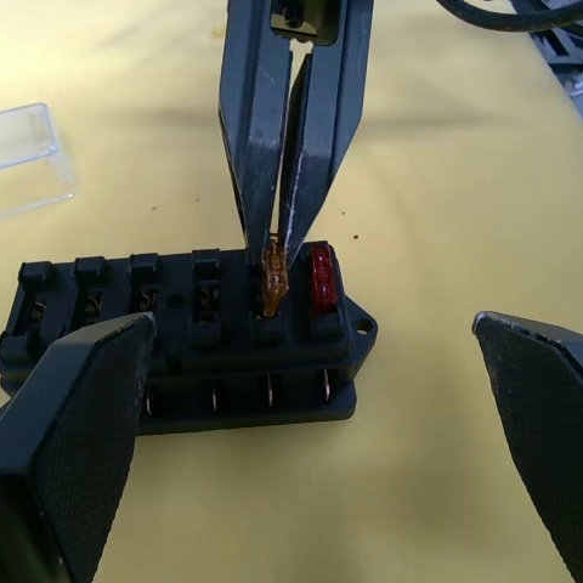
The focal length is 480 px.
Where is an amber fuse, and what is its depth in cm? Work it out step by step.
Pixel: (272, 283)
Edge pixels: (275, 233), (275, 313)
Span in the image = 313 − 233 = 80 px
Real span ≈ 1.9 cm
Distance from the camera = focal length × real span ÷ span in the image = 480 × 1.9 ÷ 80 = 11.4 cm
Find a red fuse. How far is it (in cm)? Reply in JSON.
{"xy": [321, 279], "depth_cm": 12.0}
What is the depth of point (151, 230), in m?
0.175
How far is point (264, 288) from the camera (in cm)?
11.4
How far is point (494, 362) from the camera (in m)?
0.092
